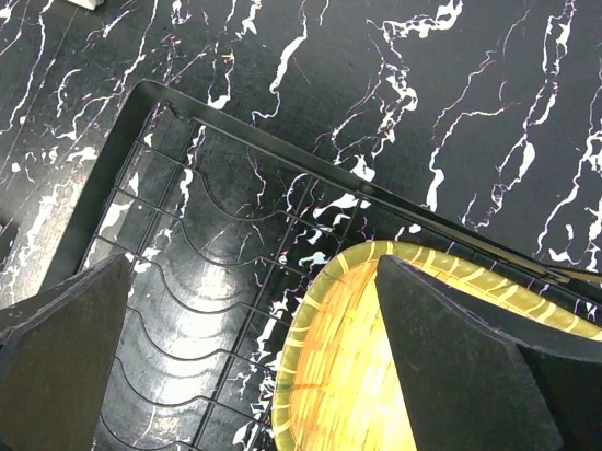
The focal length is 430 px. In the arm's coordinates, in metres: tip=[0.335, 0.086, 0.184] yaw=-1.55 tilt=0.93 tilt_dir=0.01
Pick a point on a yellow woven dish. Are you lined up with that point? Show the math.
Yellow woven dish: pixel (337, 414)
Spot straight below the gripper: (251, 247)
Gap right in the picture ~ 0.057 m
Gap up in the picture ~ -0.110 m
Picture right, in the arm's axes = (cos(yaw), sin(yaw)) = (cos(-1.55), sin(-1.55)) = (0.021, -1.000)
Picture up, in the arm's axes = (-sin(yaw), cos(yaw)) = (1.000, 0.021)
Move = gap right * picture right + gap up * picture up = 0.057 * (0.021, -1.000) + (-0.110) * (1.000, 0.021) = (-0.109, -0.059) m
Goal = tip + move = (0.335, 0.086) + (-0.109, -0.059) = (0.226, 0.027) m
Distance to move = sqrt((-0.109)**2 + (-0.059)**2) = 0.124 m
Lined up (within 0.02 m)? 0.124 >= 0.02, so no
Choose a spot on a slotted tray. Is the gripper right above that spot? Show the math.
Slotted tray: pixel (226, 217)
Spot straight below the gripper: (251, 247)
Gap right in the picture ~ -0.019 m
Gap up in the picture ~ 0.022 m
Picture right, in the arm's axes = (cos(yaw), sin(yaw)) = (cos(-1.55), sin(-1.55)) = (0.021, -1.000)
Picture up, in the arm's axes = (-sin(yaw), cos(yaw)) = (1.000, 0.021)
Move = gap right * picture right + gap up * picture up = -0.019 * (0.021, -1.000) + 0.022 * (1.000, 0.021) = (0.022, 0.019) m
Goal = tip + move = (0.335, 0.086) + (0.022, 0.019) = (0.357, 0.105) m
Distance to move = sqrt(0.022**2 + 0.019**2) = 0.029 m
Lined up (within 0.02 m)? 0.029 >= 0.02, so no
